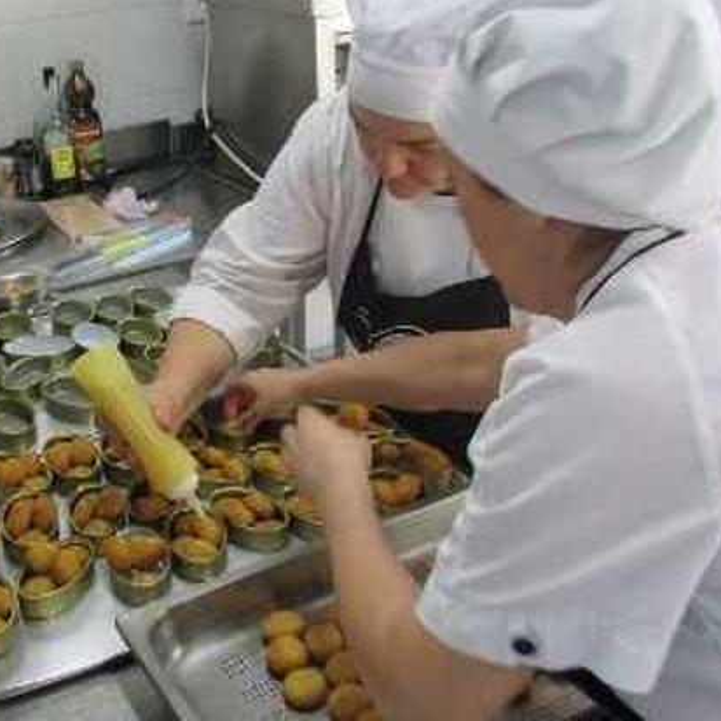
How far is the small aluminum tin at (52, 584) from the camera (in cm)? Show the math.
Endpoints: (47, 540), (47, 620)
True size ≈ 7.4 cm
Size in the image = 620 - 540 = 80 px
Focal length ≈ 1060 px
Depth = focal length × true size / size in the image = 1060 × 7.4 / 80 = 98.0 cm
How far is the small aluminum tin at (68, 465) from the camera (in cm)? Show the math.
Endpoints: (53, 436), (73, 491)
True size ≈ 6.5 cm
Size in the image = √((73 - 53)² + (491 - 436)²) = 59 px
Depth = focal length × true size / size in the image = 1060 × 6.5 / 59 = 116.8 cm
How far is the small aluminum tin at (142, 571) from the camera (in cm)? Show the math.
Endpoints: (138, 526), (138, 606)
True size ≈ 7.5 cm
Size in the image = 606 - 526 = 80 px
Depth = focal length × true size / size in the image = 1060 × 7.5 / 80 = 99.4 cm
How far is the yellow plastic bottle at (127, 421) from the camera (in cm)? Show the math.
Endpoints: (85, 350), (189, 499)
True size ≈ 19.3 cm
Size in the image = √((189 - 85)² + (499 - 350)²) = 182 px
Depth = focal length × true size / size in the image = 1060 × 19.3 / 182 = 112.4 cm
